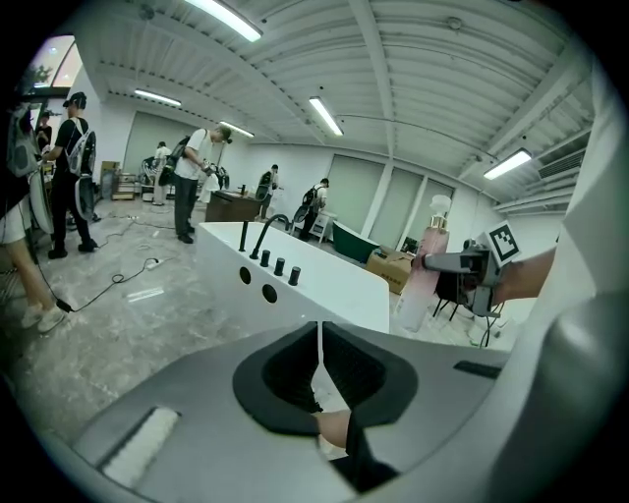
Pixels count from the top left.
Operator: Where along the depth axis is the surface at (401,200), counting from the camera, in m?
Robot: 3.494
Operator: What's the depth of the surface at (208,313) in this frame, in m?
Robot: 0.927
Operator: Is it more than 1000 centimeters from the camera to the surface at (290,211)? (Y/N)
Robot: N.
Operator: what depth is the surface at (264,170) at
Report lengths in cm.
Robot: 498.1
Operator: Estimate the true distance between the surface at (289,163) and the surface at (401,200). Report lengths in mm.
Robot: 3709
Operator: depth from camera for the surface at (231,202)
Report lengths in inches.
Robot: 71.8
